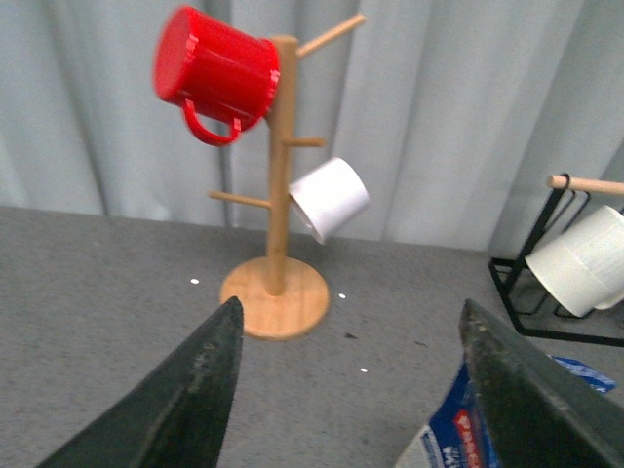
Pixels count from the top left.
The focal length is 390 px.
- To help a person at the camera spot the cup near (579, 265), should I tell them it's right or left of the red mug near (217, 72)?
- right
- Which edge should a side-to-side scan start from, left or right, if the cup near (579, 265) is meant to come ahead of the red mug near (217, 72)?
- right
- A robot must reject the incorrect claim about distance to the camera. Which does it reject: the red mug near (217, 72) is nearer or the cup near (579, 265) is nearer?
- the cup is nearer
